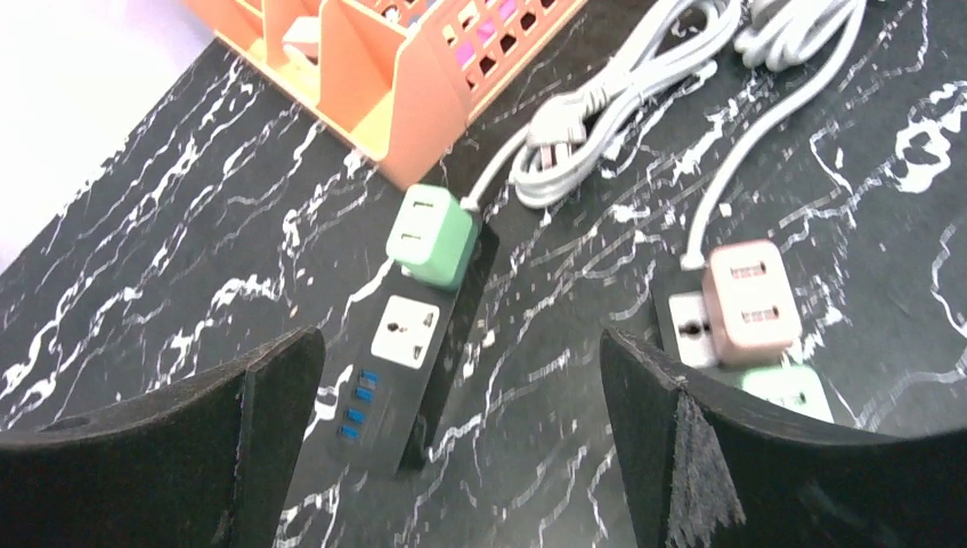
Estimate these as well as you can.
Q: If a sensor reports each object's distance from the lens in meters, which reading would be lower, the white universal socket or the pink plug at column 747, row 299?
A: The pink plug.
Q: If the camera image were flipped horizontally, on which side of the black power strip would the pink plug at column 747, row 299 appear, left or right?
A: Left.
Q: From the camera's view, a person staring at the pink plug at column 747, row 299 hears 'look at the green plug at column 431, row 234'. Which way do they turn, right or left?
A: Left.
